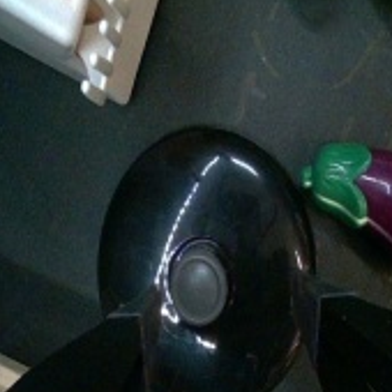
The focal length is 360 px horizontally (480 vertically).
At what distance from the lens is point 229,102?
18.4 cm

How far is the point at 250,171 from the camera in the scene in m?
0.172

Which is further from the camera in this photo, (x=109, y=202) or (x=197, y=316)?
(x=109, y=202)

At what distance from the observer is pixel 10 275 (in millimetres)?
205

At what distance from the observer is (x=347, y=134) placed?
17.5 cm

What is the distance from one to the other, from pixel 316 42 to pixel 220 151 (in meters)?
0.062

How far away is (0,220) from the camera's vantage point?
8.07 inches

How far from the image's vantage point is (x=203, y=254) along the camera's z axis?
0.161 metres

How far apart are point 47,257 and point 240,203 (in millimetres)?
109

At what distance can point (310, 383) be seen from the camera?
0.179m

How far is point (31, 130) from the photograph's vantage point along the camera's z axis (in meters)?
0.201

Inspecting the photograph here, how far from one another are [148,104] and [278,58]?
0.220 ft

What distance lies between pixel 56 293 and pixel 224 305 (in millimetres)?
99

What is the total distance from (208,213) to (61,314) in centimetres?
9.6

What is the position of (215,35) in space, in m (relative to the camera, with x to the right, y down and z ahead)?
(0.010, -0.059, 0.184)

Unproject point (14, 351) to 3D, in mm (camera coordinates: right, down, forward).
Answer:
(-102, 66, 206)

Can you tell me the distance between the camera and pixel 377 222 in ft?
0.494

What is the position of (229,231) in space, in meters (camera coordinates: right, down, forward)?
(0.016, 0.013, 0.171)

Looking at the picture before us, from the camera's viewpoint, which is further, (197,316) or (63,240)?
(63,240)

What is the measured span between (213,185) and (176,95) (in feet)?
0.136
